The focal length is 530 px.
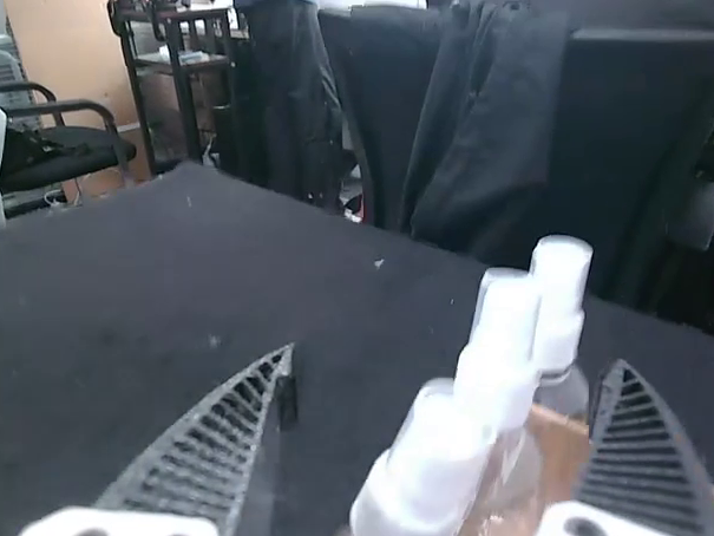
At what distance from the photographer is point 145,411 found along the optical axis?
0.297 meters

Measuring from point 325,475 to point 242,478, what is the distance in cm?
18.5

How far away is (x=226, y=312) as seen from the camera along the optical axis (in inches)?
15.07

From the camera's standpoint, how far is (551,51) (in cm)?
44.1

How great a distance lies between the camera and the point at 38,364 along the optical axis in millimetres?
332

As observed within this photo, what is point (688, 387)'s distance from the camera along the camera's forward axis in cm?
30.9

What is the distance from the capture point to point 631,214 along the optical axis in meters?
0.608

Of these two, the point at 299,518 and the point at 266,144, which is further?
the point at 266,144

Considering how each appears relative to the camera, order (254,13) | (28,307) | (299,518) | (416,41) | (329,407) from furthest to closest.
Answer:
1. (254,13)
2. (416,41)
3. (28,307)
4. (329,407)
5. (299,518)

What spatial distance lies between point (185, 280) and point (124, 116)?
6.188 feet

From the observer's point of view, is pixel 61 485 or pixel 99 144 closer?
pixel 61 485

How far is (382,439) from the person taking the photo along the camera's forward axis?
0.930ft

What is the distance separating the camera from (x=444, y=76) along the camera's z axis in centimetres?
48.0

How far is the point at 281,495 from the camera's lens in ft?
0.829

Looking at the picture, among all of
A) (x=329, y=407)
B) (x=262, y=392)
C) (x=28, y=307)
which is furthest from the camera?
(x=28, y=307)

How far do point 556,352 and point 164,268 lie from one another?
1.088 feet

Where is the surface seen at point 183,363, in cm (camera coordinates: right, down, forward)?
(-10.8, 5.9, 33.4)

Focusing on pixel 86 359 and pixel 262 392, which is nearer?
pixel 262 392

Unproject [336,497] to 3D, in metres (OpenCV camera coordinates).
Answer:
(-0.009, 0.108, 0.252)

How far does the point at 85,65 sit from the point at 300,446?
2070 millimetres

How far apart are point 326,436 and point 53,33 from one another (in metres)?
2.065

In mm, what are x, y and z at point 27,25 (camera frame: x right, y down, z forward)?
(-1102, -812, 1789)

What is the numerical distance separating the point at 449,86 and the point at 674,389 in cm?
30.7
